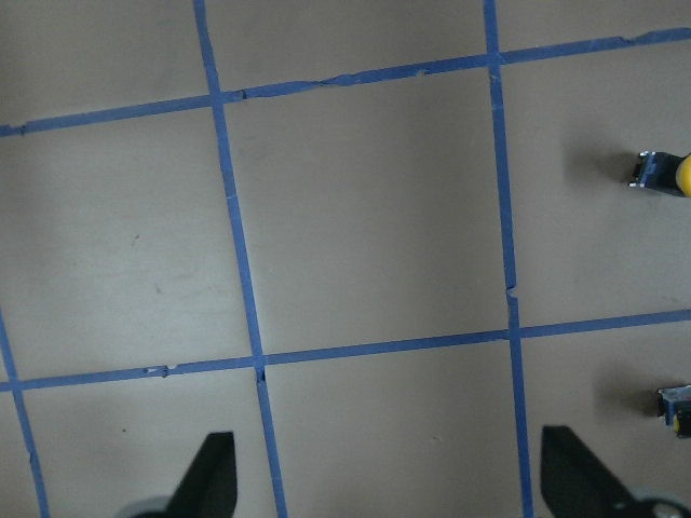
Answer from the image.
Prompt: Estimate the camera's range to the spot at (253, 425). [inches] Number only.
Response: 19.1

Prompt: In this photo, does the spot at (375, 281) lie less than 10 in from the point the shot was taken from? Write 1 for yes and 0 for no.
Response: 0

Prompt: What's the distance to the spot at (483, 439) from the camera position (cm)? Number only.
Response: 47.6

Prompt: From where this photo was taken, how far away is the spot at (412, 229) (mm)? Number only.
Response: 444

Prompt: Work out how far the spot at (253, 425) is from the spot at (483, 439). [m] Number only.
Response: 0.221

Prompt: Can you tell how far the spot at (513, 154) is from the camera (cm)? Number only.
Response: 42.9

